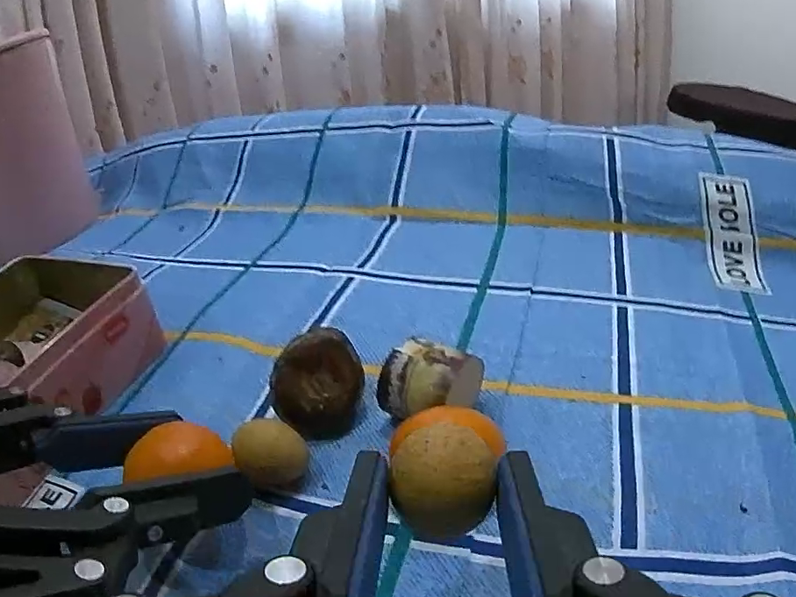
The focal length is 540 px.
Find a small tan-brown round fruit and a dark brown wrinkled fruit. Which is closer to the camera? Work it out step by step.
Small tan-brown round fruit: at (443, 466), depth ~ 11.3 cm
Dark brown wrinkled fruit: at (316, 380), depth ~ 21.0 cm
Compare the depths: 11.3 < 21.0
Answer: small tan-brown round fruit
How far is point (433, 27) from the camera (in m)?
1.266
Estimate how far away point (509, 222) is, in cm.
35.2
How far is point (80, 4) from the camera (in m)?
0.731
